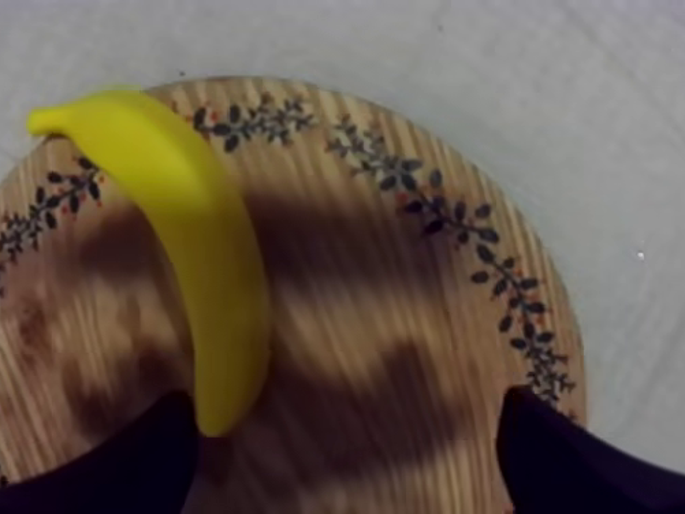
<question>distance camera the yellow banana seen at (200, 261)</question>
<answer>Looks like 18.5cm.</answer>
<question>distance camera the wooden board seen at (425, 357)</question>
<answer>Looks like 22.0cm.</answer>
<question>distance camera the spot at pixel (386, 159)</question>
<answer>Looks like 20.8cm.</answer>
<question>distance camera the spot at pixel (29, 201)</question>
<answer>Looks like 20.4cm.</answer>
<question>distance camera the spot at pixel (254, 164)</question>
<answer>Looks like 20.9cm.</answer>
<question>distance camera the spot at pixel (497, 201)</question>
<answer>Looks like 20.9cm.</answer>
